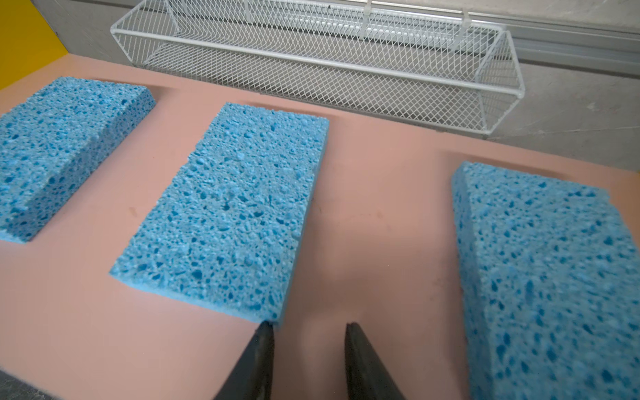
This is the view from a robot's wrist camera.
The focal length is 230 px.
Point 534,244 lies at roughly 11 centimeters from the camera.
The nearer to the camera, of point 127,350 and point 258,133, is point 127,350.
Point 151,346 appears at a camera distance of 9 centimeters.
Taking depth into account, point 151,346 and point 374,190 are 13 centimeters apart.
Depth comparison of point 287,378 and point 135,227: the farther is point 135,227.
